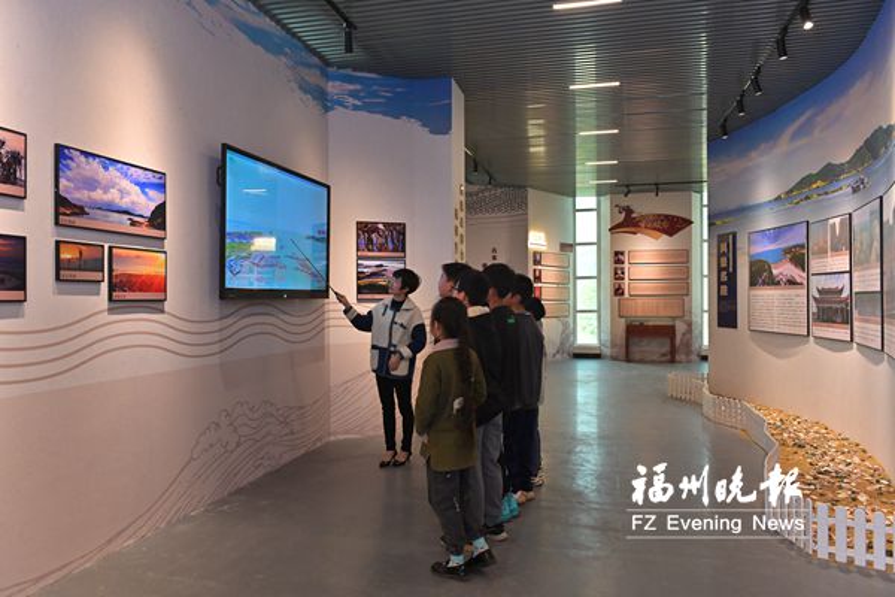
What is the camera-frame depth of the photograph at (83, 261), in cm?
329.5
